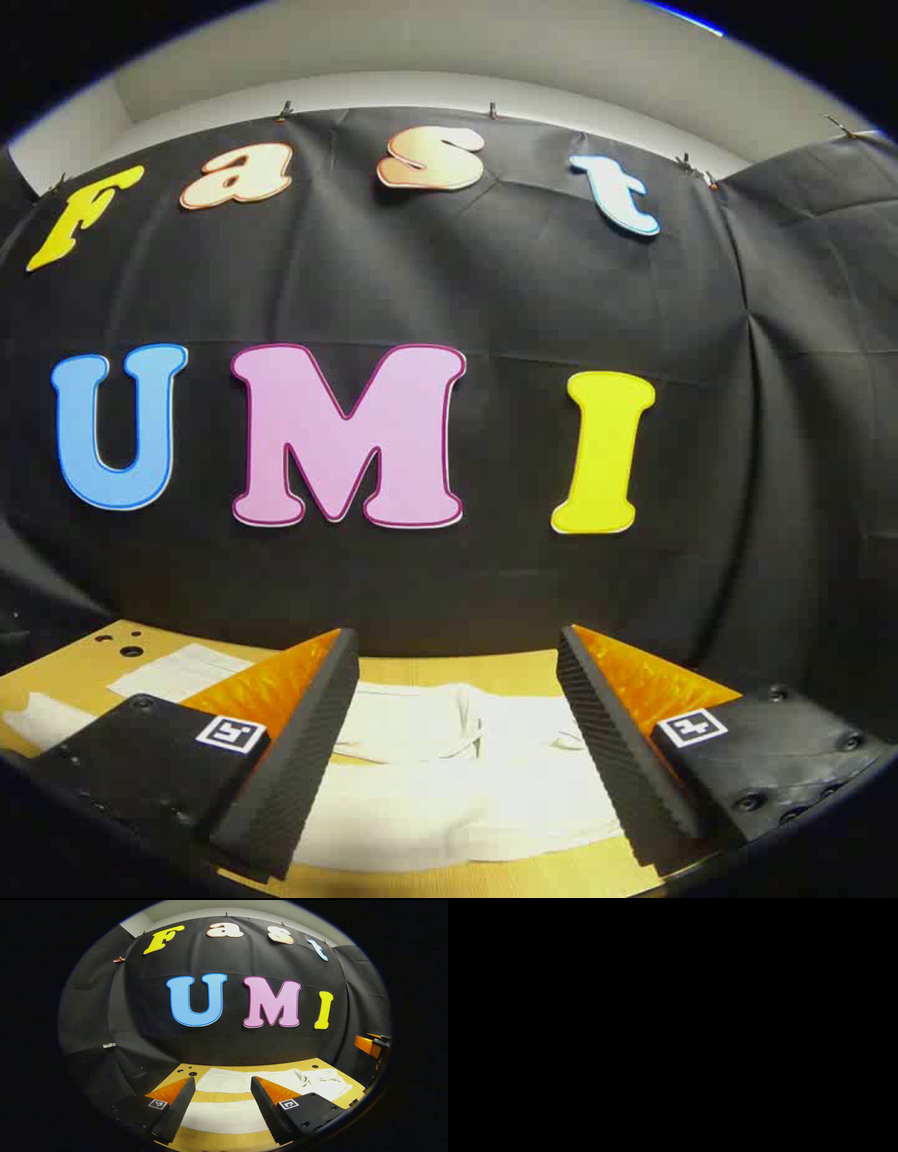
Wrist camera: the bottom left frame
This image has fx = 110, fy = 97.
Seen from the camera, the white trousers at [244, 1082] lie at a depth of 20.6 inches.
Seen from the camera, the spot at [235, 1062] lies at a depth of 26.8 inches.
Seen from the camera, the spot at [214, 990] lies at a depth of 21.0 inches.
